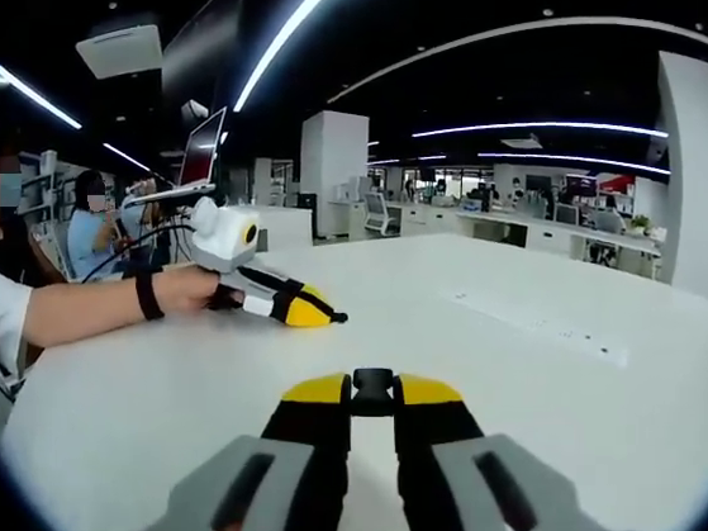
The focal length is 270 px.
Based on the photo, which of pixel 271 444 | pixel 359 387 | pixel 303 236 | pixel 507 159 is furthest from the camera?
pixel 507 159

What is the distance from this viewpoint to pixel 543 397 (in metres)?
0.161

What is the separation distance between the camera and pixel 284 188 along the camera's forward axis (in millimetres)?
5543

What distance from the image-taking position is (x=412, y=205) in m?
3.164

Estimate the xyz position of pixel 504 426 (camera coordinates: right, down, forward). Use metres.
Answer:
(0.106, 0.117, 0.144)

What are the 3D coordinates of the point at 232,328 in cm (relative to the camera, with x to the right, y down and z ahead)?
(-14.8, 7.6, 29.4)

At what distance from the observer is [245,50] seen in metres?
2.317

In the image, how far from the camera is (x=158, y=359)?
0.214 metres

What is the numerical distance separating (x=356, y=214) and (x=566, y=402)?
4038mm

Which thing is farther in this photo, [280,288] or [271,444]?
[280,288]

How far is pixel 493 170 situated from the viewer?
4607mm

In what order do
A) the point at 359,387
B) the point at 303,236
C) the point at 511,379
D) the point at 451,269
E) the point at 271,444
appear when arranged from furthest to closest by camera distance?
the point at 303,236
the point at 451,269
the point at 511,379
the point at 359,387
the point at 271,444

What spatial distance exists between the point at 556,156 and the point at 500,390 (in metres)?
5.872

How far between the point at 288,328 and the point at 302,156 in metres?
5.641

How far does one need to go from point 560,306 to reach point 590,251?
307.0 centimetres

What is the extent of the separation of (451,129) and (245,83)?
3.903 m

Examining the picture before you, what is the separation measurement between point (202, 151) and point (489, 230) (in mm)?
2976

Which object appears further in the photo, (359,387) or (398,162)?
(398,162)

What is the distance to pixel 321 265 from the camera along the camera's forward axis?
567 millimetres

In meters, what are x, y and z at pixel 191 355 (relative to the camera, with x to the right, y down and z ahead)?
(-0.171, 0.094, 0.232)

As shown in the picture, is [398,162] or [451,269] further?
[398,162]

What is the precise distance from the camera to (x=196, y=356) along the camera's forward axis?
0.231m

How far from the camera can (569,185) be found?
3.702 meters
